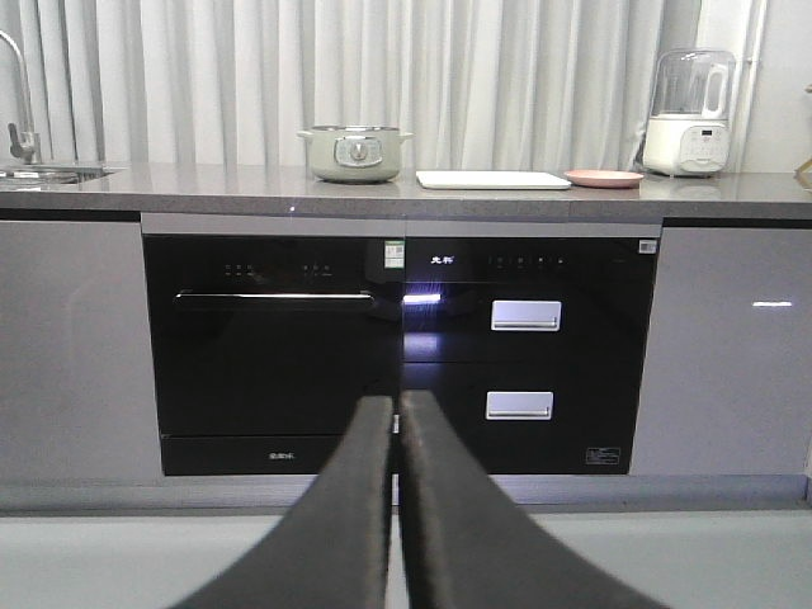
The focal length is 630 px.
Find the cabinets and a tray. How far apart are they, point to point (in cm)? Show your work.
Cabinets: at (723, 343), depth ~ 149.0 cm
Tray: at (492, 182), depth ~ 163.9 cm
Difference in the image plane ~ 65.4 cm
Depth difference = 163.9 - 149.0 = 14.9 cm
Straight-line distance = sqrt(difference in the image plane**2 + depth difference**2) = sqrt(65.4**2 + 14.9**2) = 67.1 cm
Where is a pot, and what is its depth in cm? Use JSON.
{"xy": [354, 152], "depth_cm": 155.0}
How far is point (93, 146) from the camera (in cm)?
197.6
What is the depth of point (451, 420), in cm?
157.8
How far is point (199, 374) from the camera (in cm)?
149.6
